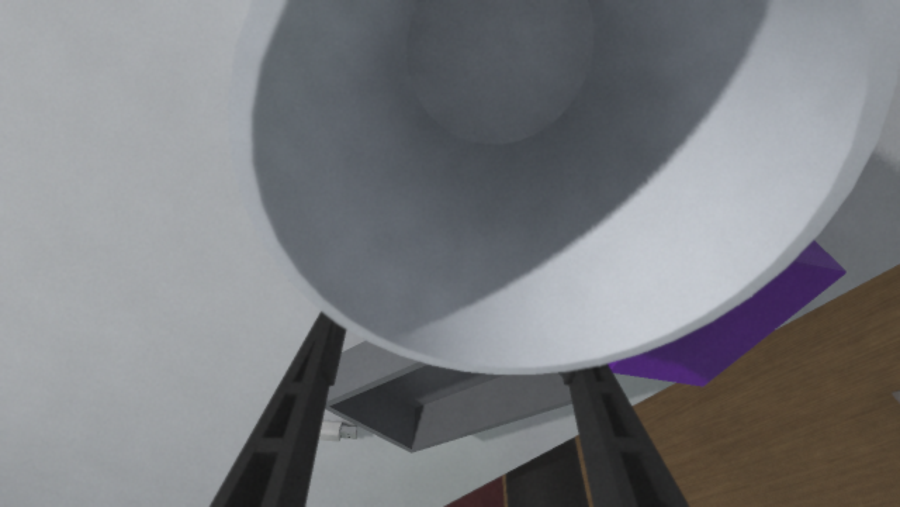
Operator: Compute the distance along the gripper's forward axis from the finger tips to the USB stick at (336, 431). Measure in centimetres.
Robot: 4.7 centimetres
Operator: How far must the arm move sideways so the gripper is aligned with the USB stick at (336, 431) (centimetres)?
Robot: Left 8.5 centimetres
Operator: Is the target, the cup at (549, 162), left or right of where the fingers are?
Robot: Right
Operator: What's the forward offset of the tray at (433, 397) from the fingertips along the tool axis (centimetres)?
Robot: 5.2 centimetres
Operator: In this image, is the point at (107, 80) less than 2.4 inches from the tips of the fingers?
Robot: No
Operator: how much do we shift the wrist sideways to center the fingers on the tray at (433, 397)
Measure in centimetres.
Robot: Left 1.1 centimetres
